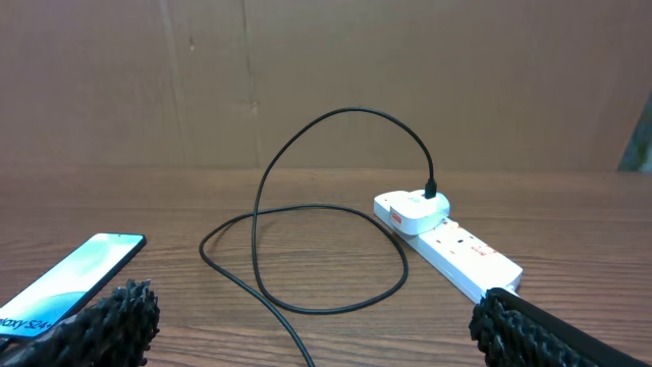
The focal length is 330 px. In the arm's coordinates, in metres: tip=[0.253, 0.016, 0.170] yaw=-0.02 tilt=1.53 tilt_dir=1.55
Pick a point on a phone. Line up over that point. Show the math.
Phone: pixel (57, 295)
Where the gripper would land: below the image
Error right in the image ≈ -0.281 m
Error up in the image ≈ 0.178 m
Image right, in the arm's axes = (cos(yaw), sin(yaw)) = (cos(-0.02), sin(-0.02)) = (1.000, -0.020)
Image up, in the arm's axes = (-sin(yaw), cos(yaw)) = (0.020, 1.000)
Move = error right × image right + error up × image up = -0.281 × (1.000, -0.020) + 0.178 × (0.020, 1.000) = (-0.277, 0.184) m
Target = tip + move = (0.253, 0.016) + (-0.277, 0.184) = (-0.024, 0.200) m
Distance to move = √((-0.277)² + 0.184²) = 0.333 m
Already lined up (within 0.02 m)? 0.333 ≥ 0.02, so no
